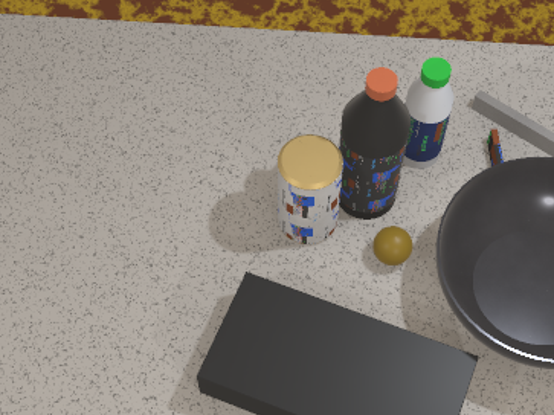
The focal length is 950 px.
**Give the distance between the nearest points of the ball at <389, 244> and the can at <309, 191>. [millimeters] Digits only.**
46

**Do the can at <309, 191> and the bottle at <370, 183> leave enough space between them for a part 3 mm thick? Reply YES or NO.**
YES

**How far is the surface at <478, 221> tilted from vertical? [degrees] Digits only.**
46

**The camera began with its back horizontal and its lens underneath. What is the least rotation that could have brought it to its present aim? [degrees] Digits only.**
31

